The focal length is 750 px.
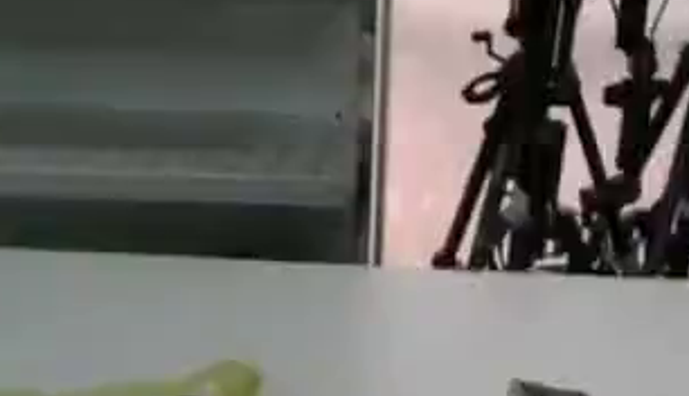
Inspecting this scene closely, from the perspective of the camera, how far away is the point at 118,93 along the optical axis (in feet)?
4.47

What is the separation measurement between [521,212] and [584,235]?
0.447 feet

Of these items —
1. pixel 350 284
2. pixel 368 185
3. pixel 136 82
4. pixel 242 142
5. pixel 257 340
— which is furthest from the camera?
pixel 136 82

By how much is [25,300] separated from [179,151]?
64.6 centimetres

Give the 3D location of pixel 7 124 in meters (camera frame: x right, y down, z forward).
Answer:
(-0.573, -0.123, 1.283)

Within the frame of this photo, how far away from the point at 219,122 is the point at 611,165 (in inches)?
26.61

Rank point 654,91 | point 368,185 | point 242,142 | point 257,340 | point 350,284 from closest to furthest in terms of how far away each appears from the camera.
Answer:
1. point 257,340
2. point 350,284
3. point 368,185
4. point 654,91
5. point 242,142

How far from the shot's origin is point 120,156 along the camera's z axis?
111.5cm

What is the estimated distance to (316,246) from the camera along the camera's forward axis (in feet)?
4.49

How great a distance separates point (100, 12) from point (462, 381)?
1.13 metres

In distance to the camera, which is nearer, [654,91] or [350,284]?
[350,284]

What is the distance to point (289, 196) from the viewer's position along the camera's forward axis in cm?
101.4

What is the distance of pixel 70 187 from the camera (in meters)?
1.04

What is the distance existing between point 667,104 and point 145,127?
825 mm

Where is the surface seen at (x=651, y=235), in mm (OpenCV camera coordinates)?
(458, 56, 1104)

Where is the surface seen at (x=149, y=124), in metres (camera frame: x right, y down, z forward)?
(-0.329, -0.122, 1.272)

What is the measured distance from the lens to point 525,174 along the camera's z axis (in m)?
1.00

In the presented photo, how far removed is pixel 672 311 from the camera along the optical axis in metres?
0.49

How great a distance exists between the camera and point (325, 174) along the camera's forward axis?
1038mm

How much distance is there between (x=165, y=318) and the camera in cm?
47.2

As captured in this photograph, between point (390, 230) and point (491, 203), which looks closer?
point (491, 203)

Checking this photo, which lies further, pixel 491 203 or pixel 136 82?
pixel 136 82

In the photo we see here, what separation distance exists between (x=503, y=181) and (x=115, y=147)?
58.6 cm
